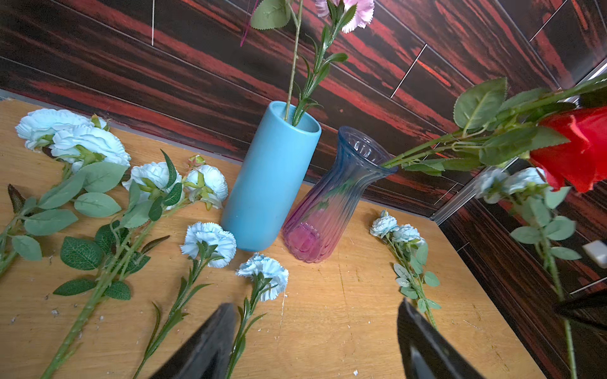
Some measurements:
Question: Could you tell me how far to the left or right the purple vase at 315,225 is from the fingers (m)? Digits only. Use signs: + is right.
Answer: +0.007

Question: Could you tell me how far to the left or right the blue vase at 283,145 is from the fingers (m)? Digits only. Count right as positive.
Answer: -0.032

Question: How far ahead of your fingertips is the purple vase at 315,225, counting only the way the gripper faces (m)? Digits only.
Answer: 0.224

